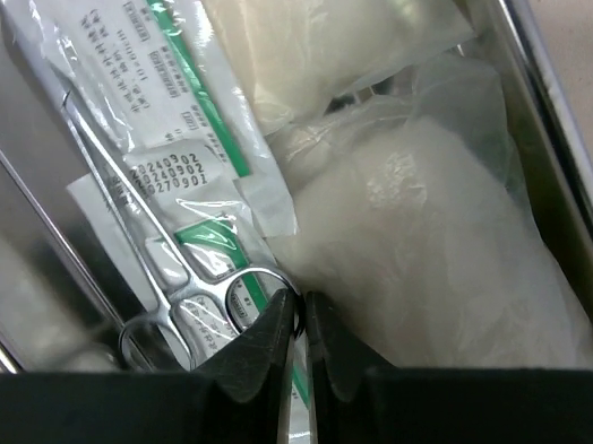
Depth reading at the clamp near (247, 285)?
about 13.9 cm

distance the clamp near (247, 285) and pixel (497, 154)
about 8.0 cm

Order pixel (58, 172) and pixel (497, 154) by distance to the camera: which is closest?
pixel (497, 154)

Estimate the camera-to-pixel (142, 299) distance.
about 15.4 cm

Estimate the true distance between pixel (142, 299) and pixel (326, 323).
about 7.7 cm

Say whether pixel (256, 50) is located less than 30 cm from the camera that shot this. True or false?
true

